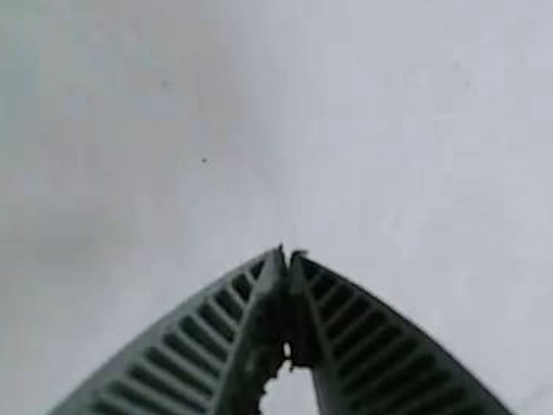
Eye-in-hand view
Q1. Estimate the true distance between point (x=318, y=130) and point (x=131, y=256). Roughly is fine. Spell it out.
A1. Two inches

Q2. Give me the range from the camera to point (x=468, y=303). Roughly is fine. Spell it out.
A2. Six inches

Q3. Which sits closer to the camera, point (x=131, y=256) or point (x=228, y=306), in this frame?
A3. Point (x=228, y=306)

